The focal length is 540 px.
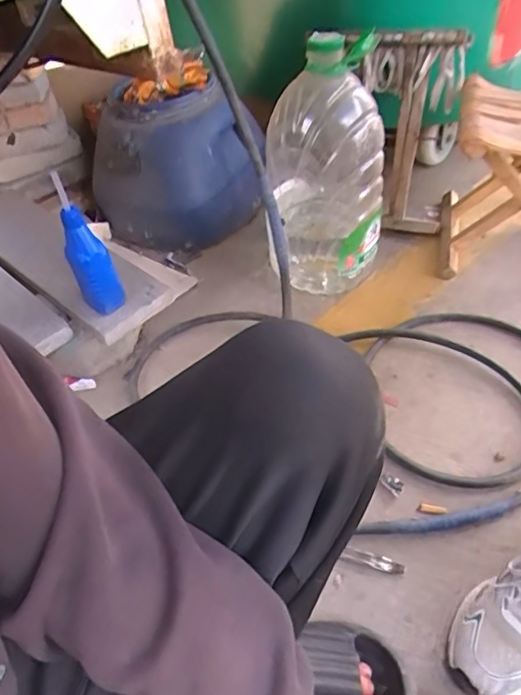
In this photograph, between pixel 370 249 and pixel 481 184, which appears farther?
pixel 481 184

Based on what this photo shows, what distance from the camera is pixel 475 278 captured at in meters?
1.086

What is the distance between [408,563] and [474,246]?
0.696 meters

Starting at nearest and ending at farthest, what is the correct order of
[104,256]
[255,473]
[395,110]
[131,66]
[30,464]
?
[30,464]
[255,473]
[131,66]
[104,256]
[395,110]

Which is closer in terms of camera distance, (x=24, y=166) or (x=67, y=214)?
(x=67, y=214)

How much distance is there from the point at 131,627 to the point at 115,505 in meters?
0.065

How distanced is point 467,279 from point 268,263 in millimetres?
401

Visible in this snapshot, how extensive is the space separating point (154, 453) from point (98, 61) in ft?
2.139

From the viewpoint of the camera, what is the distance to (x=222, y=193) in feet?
3.773

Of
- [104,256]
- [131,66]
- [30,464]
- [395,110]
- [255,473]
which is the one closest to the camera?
[30,464]

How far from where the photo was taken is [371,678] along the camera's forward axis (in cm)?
58.8

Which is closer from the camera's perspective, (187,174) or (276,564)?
(276,564)

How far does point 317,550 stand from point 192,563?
8.1 cm

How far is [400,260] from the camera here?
1100 mm

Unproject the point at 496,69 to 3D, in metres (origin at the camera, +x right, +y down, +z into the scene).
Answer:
(0.550, -0.648, 1.263)

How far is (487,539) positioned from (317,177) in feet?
2.283

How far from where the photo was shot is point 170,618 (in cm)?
29.3

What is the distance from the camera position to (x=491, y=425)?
2.707 feet

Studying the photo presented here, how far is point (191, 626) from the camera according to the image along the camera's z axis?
31.0cm

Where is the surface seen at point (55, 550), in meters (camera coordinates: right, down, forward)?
(-0.106, 0.104, 0.280)

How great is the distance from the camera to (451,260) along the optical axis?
42.71 inches

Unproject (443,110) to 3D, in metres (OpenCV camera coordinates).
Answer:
(0.368, -0.477, 1.092)

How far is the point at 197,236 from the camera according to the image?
118.9cm
